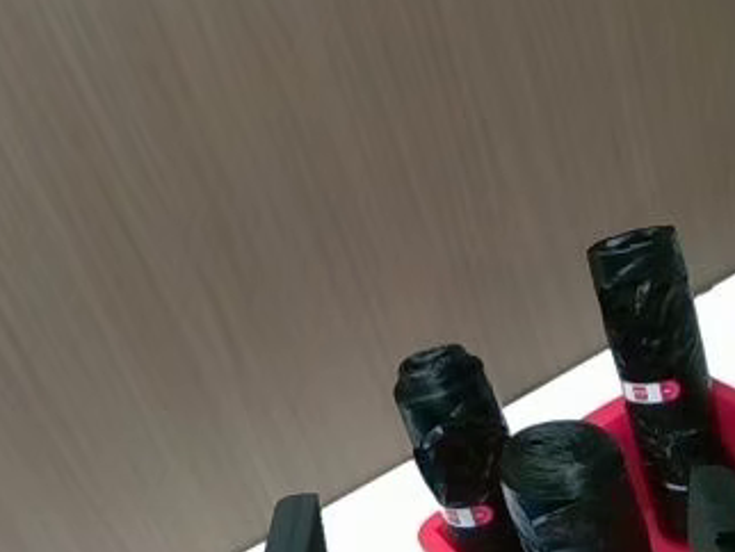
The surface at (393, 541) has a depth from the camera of 0.563m.
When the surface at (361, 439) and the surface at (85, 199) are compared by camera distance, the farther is the surface at (361, 439).
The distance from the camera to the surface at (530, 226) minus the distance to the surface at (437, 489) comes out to 0.227m.
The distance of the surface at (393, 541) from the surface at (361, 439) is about 0.080m.
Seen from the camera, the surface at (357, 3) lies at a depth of 0.545m.
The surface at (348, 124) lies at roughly 0.562m from the camera.
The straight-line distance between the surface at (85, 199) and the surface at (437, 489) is 0.262m.
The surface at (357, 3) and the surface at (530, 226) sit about 0.197m from each other.
